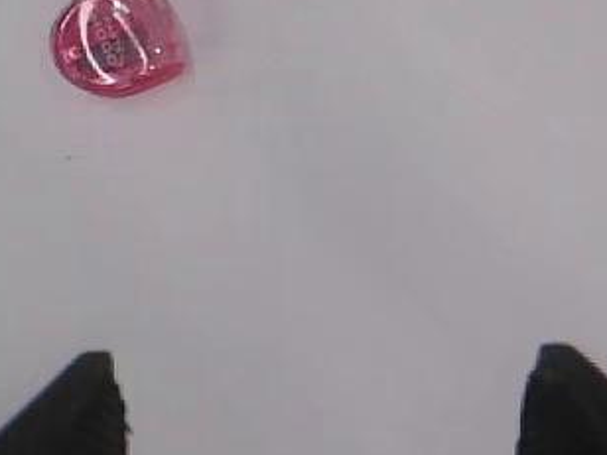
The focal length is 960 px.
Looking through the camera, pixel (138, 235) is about 33.6 cm away.
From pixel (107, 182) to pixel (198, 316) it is 5.6 cm.
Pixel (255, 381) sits 33.8 cm from the camera.
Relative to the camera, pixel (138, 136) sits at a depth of 33.4 cm.
